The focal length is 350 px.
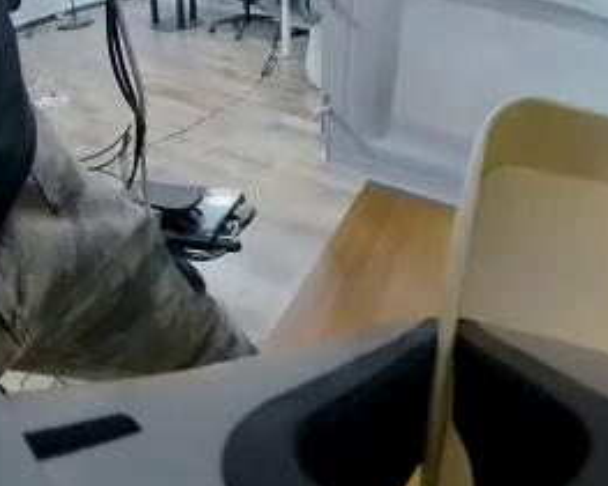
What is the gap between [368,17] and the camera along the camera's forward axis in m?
0.244

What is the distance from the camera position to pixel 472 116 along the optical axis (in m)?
0.260

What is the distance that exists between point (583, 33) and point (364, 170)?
0.806ft

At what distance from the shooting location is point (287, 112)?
2.014 metres

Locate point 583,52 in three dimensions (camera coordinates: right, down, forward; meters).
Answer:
(0.192, -0.133, 0.169)

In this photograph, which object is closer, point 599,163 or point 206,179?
point 599,163

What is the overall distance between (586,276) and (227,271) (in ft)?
4.276

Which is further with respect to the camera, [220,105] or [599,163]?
[220,105]

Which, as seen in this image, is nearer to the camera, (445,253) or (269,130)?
(445,253)

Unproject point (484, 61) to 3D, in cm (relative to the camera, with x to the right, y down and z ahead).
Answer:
(13.3, -14.0, 22.2)

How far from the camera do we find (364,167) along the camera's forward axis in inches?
14.02

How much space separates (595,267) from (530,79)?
17.1cm

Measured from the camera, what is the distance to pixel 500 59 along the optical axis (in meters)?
0.213

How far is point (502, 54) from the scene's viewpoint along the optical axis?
0.209 metres

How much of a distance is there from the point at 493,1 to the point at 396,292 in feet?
0.782

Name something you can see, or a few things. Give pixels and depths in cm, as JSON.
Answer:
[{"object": "food container", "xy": [599, 241], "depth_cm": 12.2}]

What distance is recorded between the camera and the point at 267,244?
142.5 centimetres

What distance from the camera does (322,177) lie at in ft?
5.338
